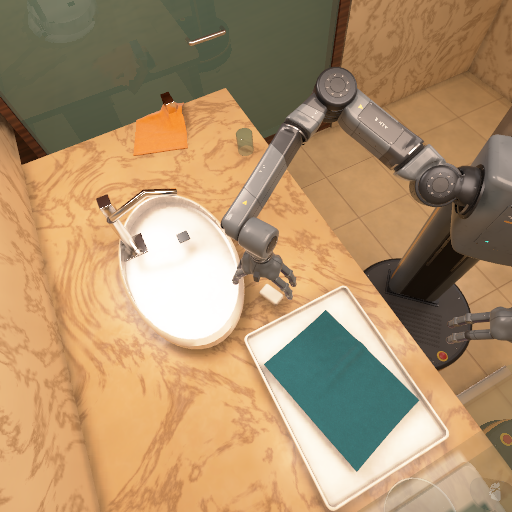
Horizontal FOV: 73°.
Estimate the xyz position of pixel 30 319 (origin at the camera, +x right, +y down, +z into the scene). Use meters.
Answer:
(-0.658, 0.185, 1.009)

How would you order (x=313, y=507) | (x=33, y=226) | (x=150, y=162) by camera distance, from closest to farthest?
(x=313, y=507) < (x=33, y=226) < (x=150, y=162)

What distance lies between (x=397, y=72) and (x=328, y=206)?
46.31 inches

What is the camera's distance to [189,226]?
1300 millimetres

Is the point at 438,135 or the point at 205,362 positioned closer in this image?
the point at 205,362

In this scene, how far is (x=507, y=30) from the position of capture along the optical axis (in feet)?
8.302

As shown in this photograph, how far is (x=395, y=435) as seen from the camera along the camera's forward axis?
3.090 ft

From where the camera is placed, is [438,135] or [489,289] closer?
[489,289]

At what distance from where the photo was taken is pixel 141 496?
917mm

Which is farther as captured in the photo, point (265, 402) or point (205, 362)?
point (205, 362)

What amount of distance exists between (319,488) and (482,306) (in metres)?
1.596

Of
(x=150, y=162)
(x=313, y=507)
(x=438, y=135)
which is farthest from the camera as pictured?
(x=438, y=135)

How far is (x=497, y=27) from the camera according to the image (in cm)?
258.3

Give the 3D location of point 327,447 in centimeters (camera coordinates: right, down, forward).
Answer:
(19.4, 52.0, 93.8)

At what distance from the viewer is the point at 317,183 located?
8.068 feet

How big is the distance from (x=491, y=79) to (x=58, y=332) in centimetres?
347.0

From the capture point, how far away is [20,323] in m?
0.949

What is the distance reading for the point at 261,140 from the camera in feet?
4.966

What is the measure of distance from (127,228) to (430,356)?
1.444 m

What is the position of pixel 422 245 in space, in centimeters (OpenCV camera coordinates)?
(65.7, -4.1, 136.3)

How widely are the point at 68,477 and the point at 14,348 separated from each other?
344mm

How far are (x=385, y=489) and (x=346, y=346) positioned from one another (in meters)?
0.367

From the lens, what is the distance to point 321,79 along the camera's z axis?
854 mm
